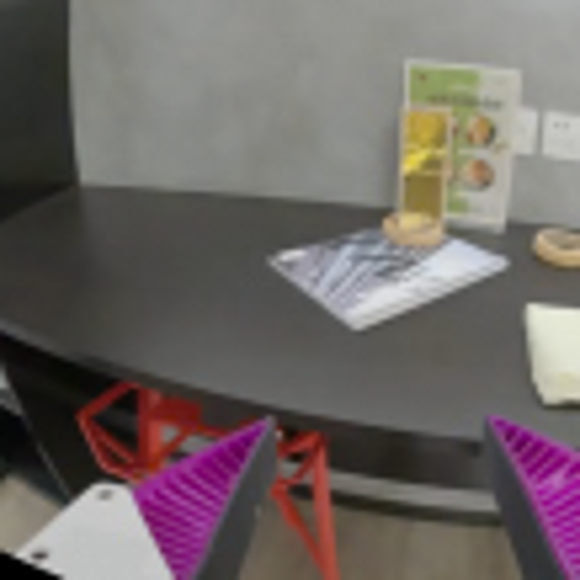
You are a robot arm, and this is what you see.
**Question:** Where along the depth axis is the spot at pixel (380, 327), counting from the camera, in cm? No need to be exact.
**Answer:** About 57 centimeters

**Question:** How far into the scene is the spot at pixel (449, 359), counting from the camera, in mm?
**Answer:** About 500 millimeters

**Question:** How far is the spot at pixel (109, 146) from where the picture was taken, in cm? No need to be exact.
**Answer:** About 113 centimeters

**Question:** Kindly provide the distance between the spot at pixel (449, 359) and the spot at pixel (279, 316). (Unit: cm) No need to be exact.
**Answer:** About 22 centimeters

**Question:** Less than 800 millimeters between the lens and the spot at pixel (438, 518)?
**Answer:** No

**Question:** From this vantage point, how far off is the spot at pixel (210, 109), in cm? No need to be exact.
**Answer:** About 99 centimeters

